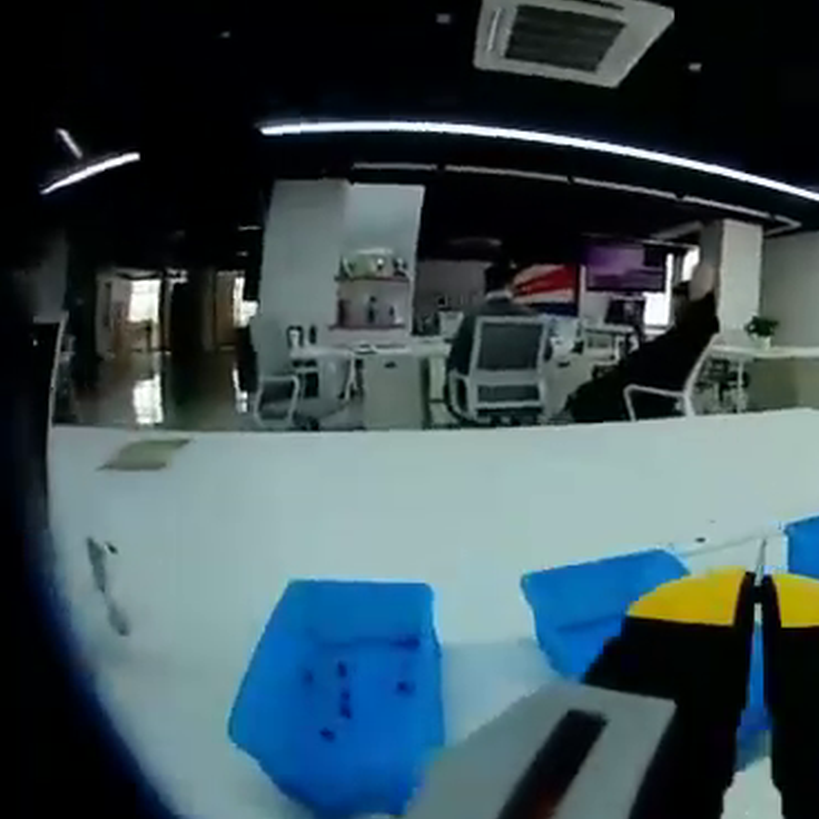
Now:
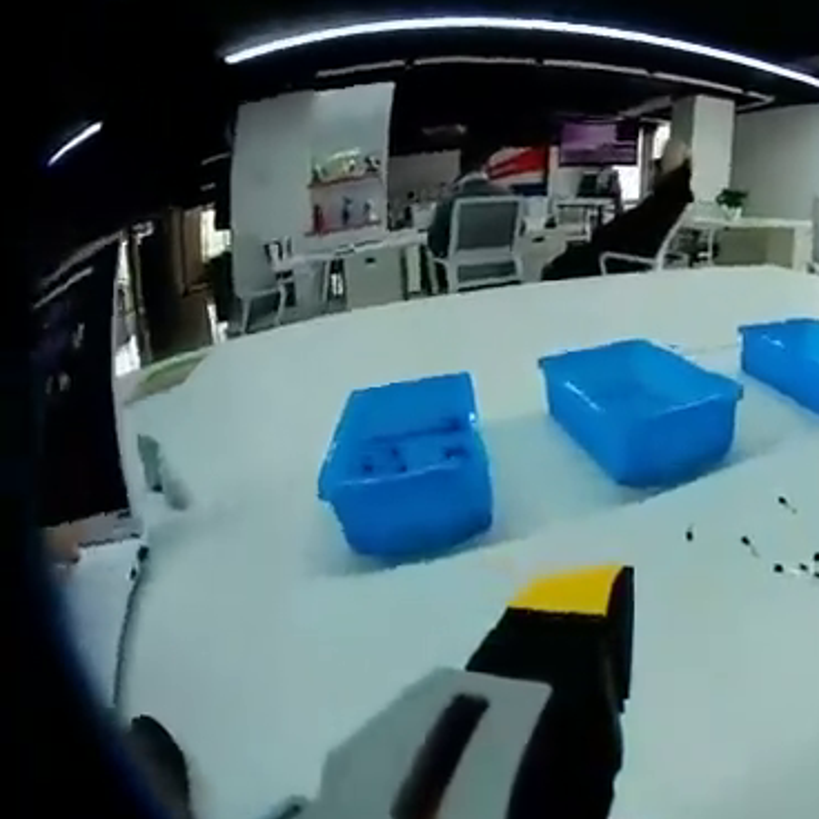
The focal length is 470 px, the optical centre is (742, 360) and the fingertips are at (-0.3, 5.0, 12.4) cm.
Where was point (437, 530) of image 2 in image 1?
[379, 799]
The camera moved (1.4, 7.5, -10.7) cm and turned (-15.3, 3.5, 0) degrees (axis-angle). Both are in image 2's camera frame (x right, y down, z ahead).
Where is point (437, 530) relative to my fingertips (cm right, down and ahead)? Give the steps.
Match in image 1: (379, 799)
Lens distortion: too large to triangulate
Depth ≈ 23.6 cm
Right of the camera ≈ -19.3 cm
Down from the camera ≈ 10.7 cm
From the fingertips = (right, down, depth) - fingertips = (-19.3, 10.7, 23.6) - (-0.3, 5.0, 12.4) = (-19.0, 5.7, 11.2) cm
Would the fingertips close on that exact spot? no
